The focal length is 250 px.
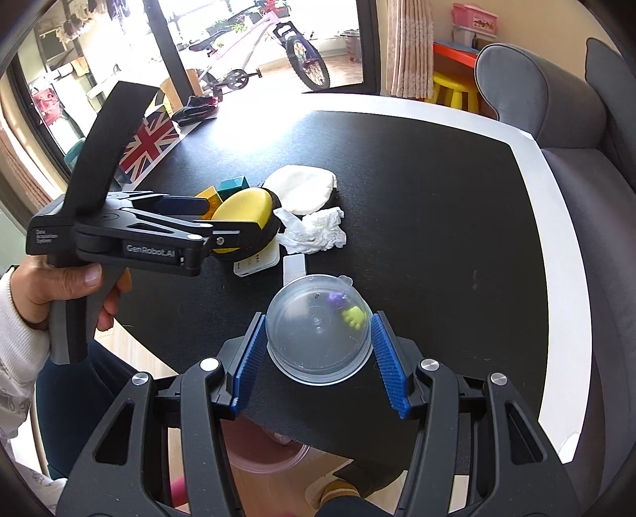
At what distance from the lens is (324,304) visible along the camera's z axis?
0.376 feet

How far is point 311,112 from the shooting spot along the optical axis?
0.387m

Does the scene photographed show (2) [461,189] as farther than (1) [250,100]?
No

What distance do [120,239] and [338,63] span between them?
8.804 feet

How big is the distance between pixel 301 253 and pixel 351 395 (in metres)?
0.124

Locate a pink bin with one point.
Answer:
(266, 453)

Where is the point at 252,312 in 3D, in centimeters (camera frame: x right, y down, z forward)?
(-5.5, 4.6, 20.0)

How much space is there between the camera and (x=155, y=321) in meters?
0.208

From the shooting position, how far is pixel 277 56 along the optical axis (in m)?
2.078

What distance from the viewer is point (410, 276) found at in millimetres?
196

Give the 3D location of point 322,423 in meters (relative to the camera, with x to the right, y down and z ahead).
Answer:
(0.004, 0.117, 0.145)

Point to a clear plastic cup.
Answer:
[318, 328]

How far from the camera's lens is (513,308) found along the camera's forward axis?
0.531ft

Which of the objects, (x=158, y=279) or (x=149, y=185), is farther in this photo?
(x=149, y=185)

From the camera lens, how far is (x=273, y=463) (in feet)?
1.101

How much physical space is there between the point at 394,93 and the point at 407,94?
0.067 m

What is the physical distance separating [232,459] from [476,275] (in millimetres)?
478

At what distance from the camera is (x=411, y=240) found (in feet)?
0.705

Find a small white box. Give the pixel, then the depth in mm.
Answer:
[294, 266], 207 mm
